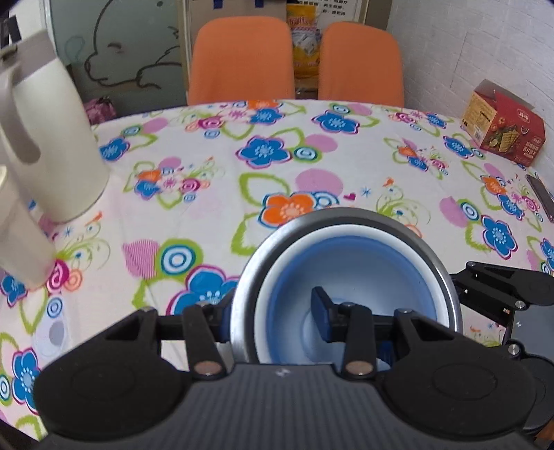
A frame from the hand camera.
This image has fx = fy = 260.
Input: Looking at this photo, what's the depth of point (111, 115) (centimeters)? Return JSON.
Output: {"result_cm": 105.4}
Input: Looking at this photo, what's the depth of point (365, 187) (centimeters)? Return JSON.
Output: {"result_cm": 33.4}
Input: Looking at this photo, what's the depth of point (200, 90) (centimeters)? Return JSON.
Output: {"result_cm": 76.2}
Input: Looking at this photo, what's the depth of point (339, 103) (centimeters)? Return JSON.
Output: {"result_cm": 49.4}
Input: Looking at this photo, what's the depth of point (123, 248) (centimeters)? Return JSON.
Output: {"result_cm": 24.9}
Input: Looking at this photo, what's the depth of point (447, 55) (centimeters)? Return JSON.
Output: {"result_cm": 68.5}
